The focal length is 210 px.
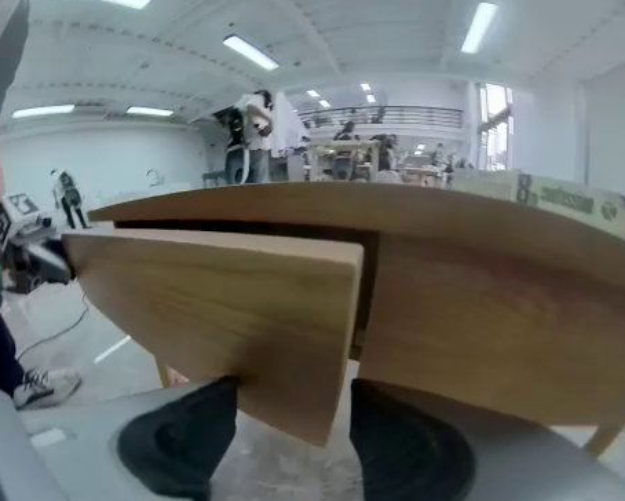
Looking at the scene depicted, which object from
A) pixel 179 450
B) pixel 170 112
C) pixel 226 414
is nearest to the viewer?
pixel 179 450

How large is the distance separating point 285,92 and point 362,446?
583.4 centimetres

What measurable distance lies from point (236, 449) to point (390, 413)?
0.440 m

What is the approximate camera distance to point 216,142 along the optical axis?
19.417 feet

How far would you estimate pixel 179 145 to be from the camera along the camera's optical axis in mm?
5093

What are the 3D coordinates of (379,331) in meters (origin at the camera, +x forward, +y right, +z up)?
(0.108, 0.038, -0.044)

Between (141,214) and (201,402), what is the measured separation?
0.131 metres

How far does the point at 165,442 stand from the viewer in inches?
1.57

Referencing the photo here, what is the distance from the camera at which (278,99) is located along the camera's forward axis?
4.381 m

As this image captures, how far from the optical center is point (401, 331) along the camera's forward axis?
4.03 inches

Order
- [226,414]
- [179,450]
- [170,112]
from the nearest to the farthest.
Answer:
[179,450] → [226,414] → [170,112]

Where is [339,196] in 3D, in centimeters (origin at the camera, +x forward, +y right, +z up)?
(6.9, 0.9, 1.8)

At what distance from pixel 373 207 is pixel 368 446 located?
9.6 cm

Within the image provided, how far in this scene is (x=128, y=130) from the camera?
3.644 metres

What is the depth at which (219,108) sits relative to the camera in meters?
4.861

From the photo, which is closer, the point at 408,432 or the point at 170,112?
the point at 408,432

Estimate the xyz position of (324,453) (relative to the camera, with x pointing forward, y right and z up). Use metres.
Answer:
(0.286, 0.032, -0.380)

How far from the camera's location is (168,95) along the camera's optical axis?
3.663 m

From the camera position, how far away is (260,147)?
2.085 metres

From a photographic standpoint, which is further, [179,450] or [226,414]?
[226,414]

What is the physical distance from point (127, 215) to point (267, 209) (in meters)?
0.134

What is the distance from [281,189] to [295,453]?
17.94 inches

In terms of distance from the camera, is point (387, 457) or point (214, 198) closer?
point (387, 457)
